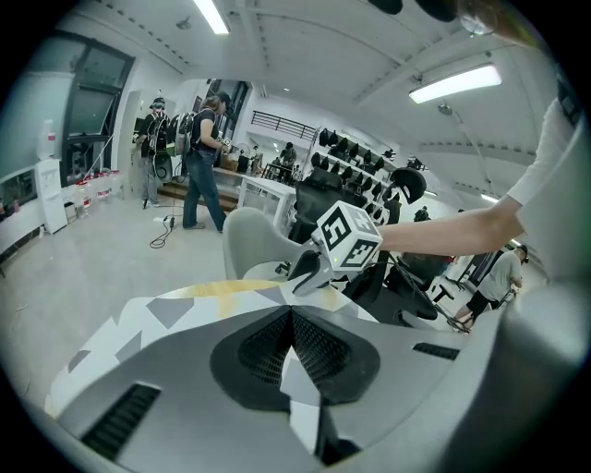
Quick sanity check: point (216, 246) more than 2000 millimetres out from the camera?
nope
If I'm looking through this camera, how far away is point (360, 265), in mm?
200 millimetres
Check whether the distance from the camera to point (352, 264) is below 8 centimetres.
nope
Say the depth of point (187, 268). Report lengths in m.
1.106 metres
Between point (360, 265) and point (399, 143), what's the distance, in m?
4.155 metres
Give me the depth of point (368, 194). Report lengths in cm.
246.6 centimetres
